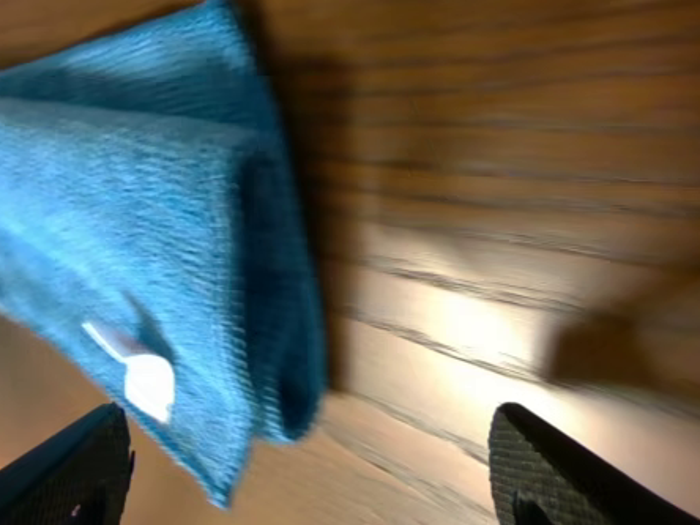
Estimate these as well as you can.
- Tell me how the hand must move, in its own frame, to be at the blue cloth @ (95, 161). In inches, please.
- The displacement from the fingertips to the blue cloth in the end-effector frame is 2.0in left, 1.6in up and 2.0in forward.
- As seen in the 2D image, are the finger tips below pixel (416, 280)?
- Yes.
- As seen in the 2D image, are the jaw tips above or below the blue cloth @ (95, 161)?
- In the 2D image, the jaw tips are below the blue cloth @ (95, 161).
